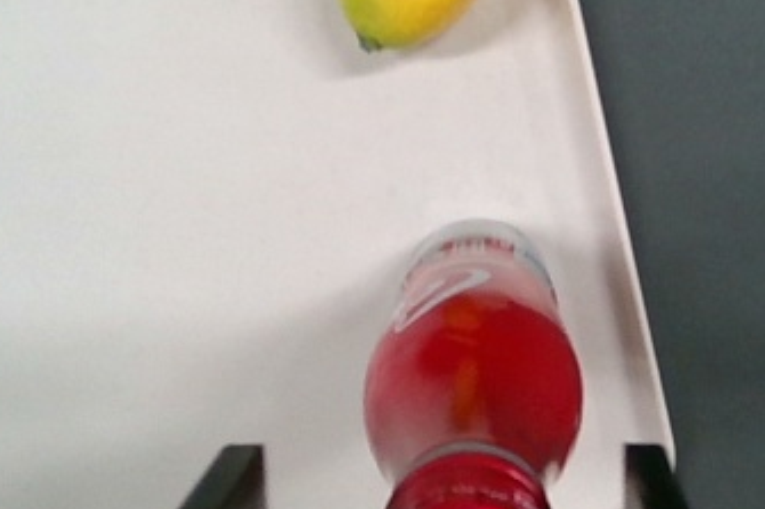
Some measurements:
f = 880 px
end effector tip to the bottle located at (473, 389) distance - 0.036 metres
